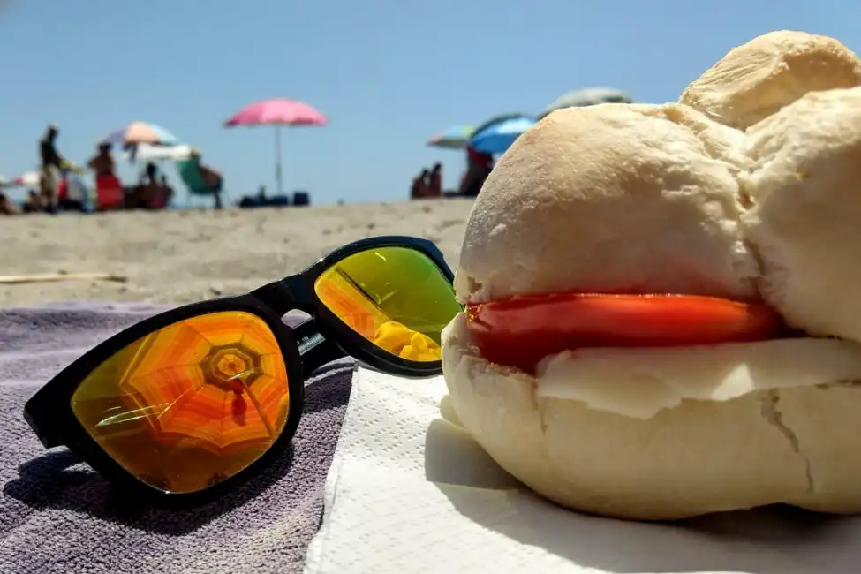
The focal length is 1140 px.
[request] How far does the camera sit from the tomato slice near <612, 325>? Tell me briefly.
[reply] 23.4 centimetres from the camera.
[request] Camera-to-sunglasses near <243, 371> range? Tell me briefly.
[reply] Roughly 30.5 centimetres from the viewpoint.
[request] Report the depth value at the surface at <410, 284>. Tell me briefly.
[reply] Around 37.1 centimetres.
[request] Measure the crusty white bun near <611, 207> to the sunglasses near <243, 371>, straight line. Answer in a sentence.
[reply] I get 11.8 centimetres.
[request] How far is the crusty white bun near <611, 207> from me, looking through this camera? Answer in a sentence.
[reply] It's roughly 23.7 centimetres from the lens.
[request] As seen in the photo, which lies farther from the camera: the surface at <700, 489> or the mirrored orange lens near <188, 401>? Tell me briefly.
[reply] The mirrored orange lens near <188, 401>.
[request] How far into the scene is the surface at <684, 449>, counting from the camera? Tell me briefly.
[reply] About 23.2 centimetres.
[request] Is the gap between the camera and the surface at <391, 348> smaller than 70 centimetres? Return a boolean.
[reply] true
